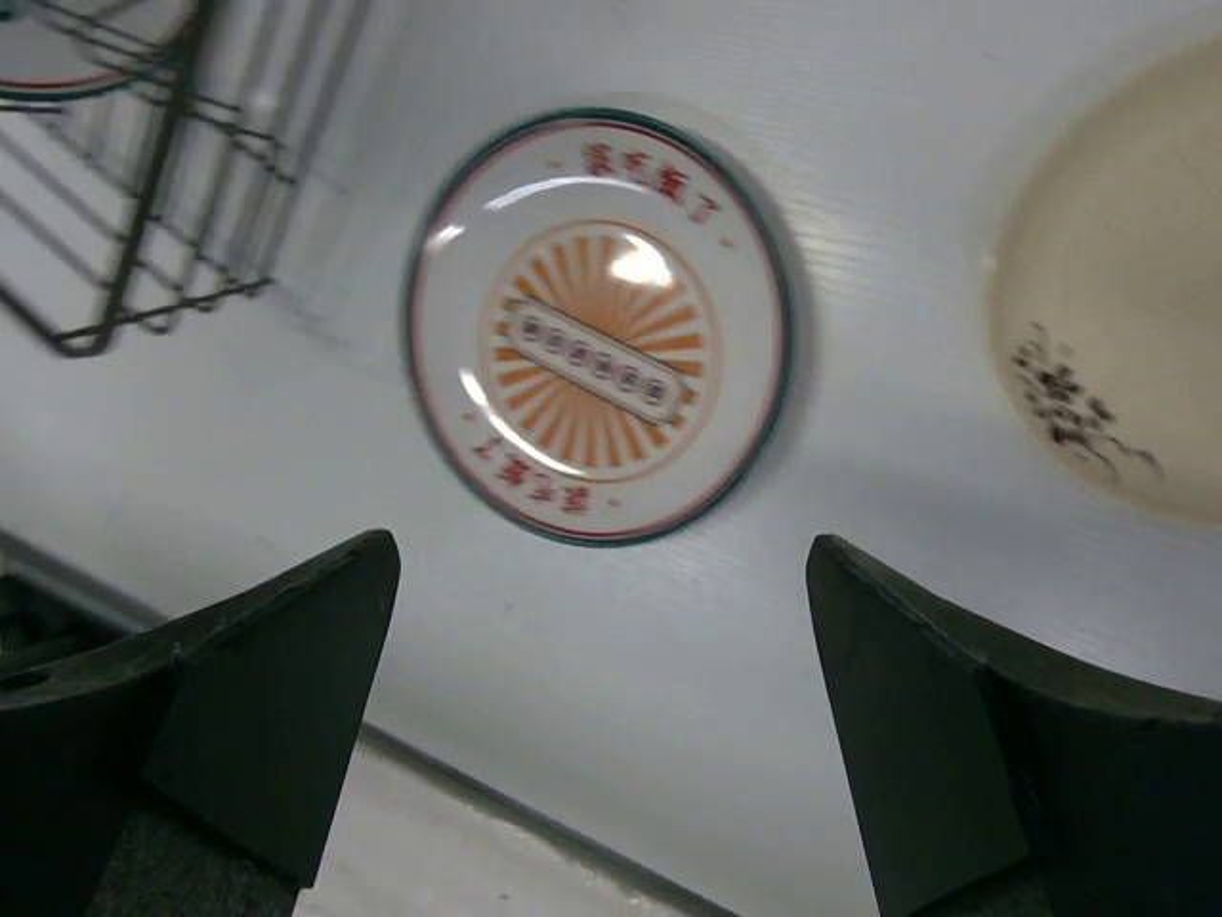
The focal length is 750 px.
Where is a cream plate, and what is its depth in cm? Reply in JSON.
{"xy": [1117, 316], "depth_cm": 24.7}
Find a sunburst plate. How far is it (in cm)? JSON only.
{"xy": [596, 325], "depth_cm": 31.6}
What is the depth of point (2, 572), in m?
0.54
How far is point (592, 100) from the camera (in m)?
0.30
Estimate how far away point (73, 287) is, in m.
0.45
